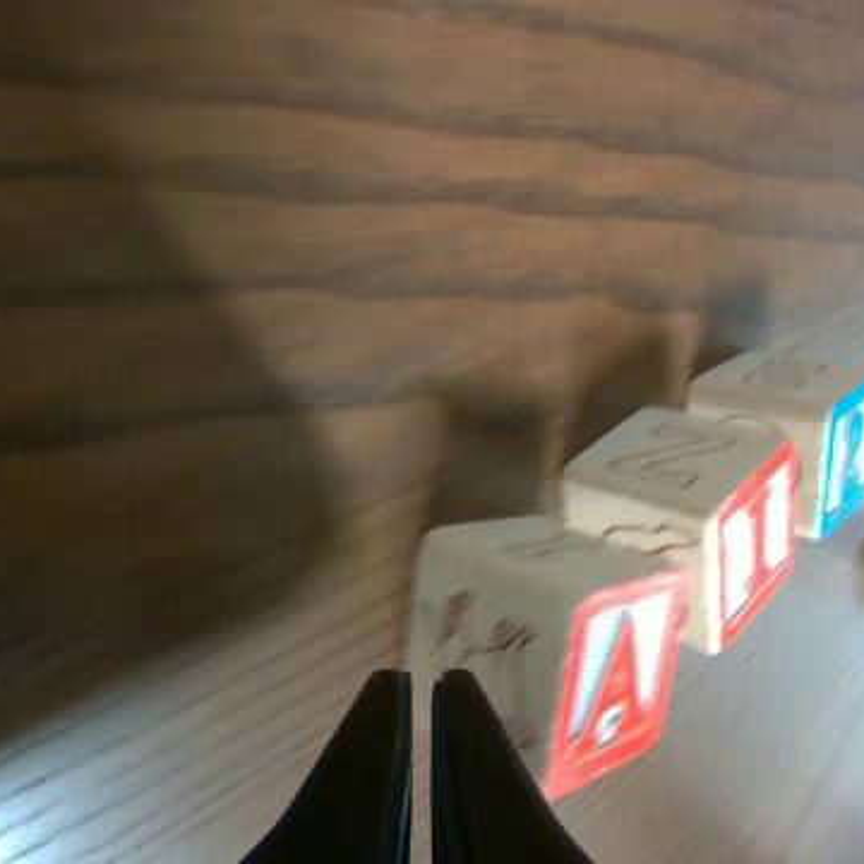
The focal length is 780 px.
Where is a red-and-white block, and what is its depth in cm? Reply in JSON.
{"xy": [680, 490], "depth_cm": 12.7}
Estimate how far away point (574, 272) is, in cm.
13.4
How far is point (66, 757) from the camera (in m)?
0.089
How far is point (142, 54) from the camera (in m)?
0.079
